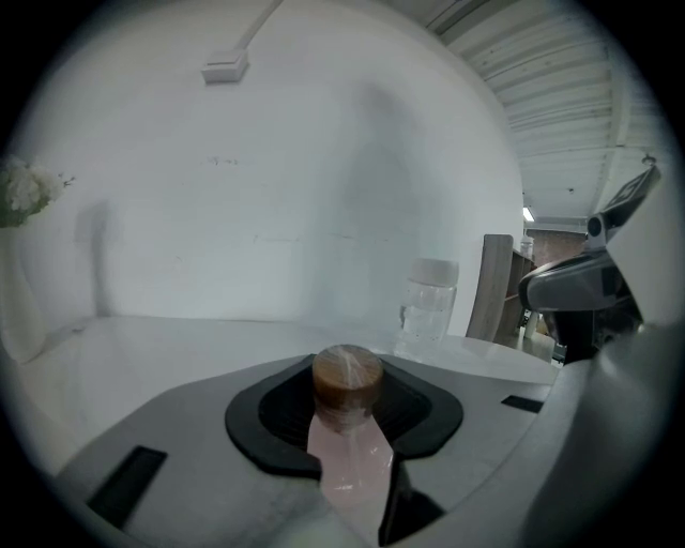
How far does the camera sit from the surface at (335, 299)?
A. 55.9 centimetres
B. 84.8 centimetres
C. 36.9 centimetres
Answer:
C.
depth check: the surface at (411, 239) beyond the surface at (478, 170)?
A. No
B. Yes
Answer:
A.
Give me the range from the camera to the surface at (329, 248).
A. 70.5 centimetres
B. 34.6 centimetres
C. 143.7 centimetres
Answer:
B.
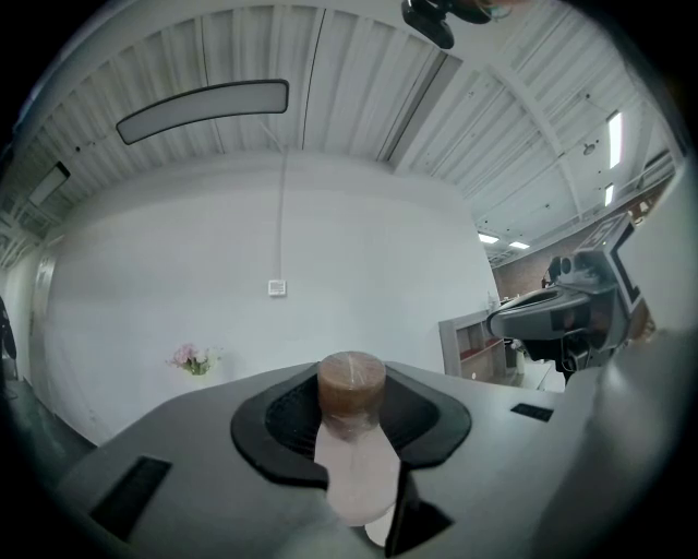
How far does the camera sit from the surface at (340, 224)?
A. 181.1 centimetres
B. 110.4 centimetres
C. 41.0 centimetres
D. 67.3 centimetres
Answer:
B.
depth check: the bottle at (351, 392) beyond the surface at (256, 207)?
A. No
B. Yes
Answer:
A.
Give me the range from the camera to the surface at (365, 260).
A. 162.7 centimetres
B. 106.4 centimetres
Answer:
B.
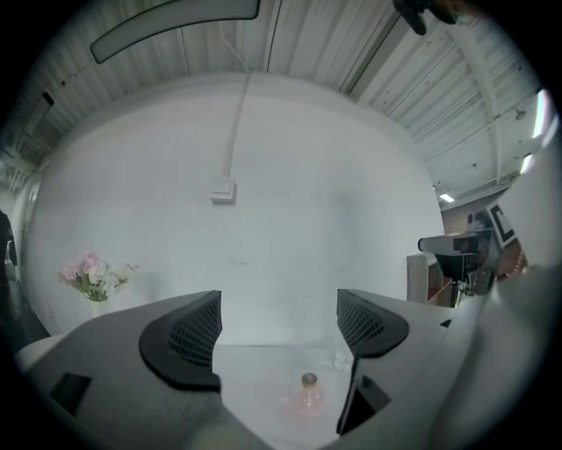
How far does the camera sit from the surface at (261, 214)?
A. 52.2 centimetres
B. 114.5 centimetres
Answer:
A.
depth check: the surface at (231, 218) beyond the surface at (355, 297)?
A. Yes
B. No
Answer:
A.
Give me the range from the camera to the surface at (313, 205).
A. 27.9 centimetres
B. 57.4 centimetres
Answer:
B.
